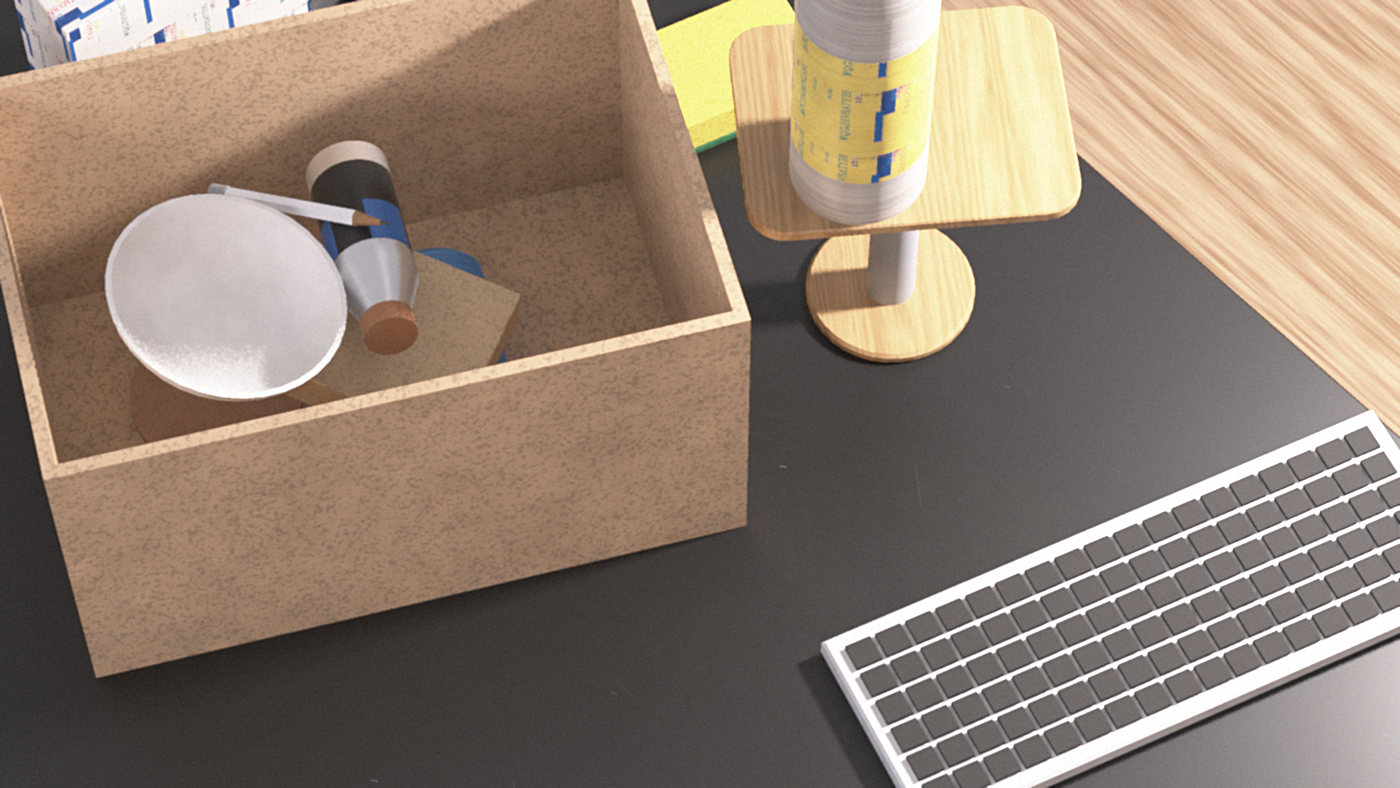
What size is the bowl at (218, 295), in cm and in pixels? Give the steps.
Physical size ≈ 13.3 cm
Edge pixels: (109, 256), (340, 340)
Size in pixels = √((340 - 109)² + (340 - 256)²) = 246 px
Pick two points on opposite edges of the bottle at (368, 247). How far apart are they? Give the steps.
Physical size ≈ 4.4 cm
Edge pixels: (331, 258), (407, 237)
Size in pixels = √((407 - 331)² + (258 - 237)²) = 79 px
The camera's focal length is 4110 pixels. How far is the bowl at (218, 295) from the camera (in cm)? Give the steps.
Depth = focal length × physical size / size in pixels = 4110 × 13.3 / 246 = 222.2 cm
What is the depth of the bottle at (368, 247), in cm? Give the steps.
Depth = focal length × physical size / size in pixels = 4110 × 4.4 / 79 = 228.9 cm
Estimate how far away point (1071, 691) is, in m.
2.295
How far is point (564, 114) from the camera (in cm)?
242.3
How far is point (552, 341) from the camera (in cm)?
243.2
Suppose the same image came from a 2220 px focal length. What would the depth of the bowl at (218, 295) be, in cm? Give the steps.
Depth = focal length × physical size / size in pixels = 2220 × 13.3 / 246 = 120.0 cm
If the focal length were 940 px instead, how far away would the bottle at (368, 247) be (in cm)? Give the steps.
Depth = focal length × physical size / size in pixels = 940 × 4.4 / 79 = 52.4 cm
